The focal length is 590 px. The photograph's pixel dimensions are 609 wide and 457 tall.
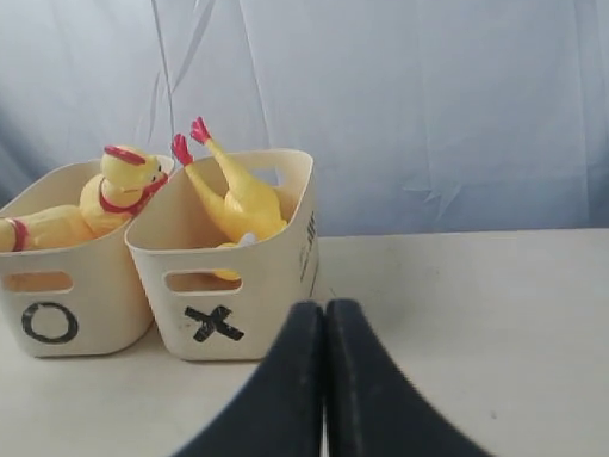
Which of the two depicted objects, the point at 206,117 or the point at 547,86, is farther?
the point at 206,117

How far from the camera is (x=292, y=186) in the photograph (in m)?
0.754

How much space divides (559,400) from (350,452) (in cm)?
51.7

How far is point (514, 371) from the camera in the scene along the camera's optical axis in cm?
56.2

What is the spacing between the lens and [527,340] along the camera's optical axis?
595 millimetres

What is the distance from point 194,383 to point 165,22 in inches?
20.75

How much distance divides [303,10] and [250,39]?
9.2 cm

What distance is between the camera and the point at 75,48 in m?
0.913

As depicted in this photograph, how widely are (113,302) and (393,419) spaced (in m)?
0.609

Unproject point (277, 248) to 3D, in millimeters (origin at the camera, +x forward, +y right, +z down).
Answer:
(568, -26, 19)

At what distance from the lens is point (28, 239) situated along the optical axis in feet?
2.123

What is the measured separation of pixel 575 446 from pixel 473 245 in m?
0.316

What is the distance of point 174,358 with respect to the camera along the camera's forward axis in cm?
65.5

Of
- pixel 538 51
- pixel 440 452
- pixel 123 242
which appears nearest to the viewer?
pixel 440 452

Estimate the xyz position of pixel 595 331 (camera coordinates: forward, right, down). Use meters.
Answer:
(0.592, 0.291, 0.102)

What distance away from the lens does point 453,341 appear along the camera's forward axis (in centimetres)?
61.0

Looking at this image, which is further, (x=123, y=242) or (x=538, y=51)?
(x=538, y=51)

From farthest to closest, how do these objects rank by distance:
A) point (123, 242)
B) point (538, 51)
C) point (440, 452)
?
point (538, 51)
point (123, 242)
point (440, 452)

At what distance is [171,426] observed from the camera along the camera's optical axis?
0.571m

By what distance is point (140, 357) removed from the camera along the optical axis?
0.666 meters

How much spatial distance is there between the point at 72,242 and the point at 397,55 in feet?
1.595

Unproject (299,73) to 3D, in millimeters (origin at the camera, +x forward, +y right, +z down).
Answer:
(852, -7, -228)

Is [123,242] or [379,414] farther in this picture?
[123,242]
